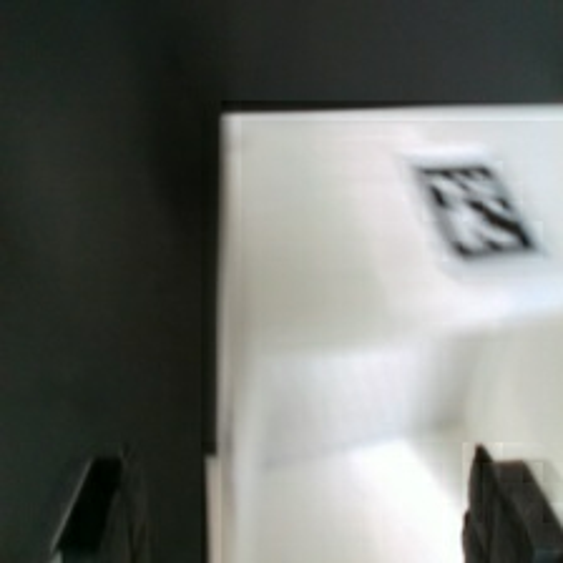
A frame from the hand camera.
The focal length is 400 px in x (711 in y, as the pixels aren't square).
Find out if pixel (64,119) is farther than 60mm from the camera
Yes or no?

yes

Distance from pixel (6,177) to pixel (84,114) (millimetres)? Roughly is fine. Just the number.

28

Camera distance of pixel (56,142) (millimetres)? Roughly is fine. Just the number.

134

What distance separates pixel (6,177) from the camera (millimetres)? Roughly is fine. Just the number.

131

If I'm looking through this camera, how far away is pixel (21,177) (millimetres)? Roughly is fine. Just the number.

133

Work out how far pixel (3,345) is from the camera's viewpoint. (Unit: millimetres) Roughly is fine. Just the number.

144

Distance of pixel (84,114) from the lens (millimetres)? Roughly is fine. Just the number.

134

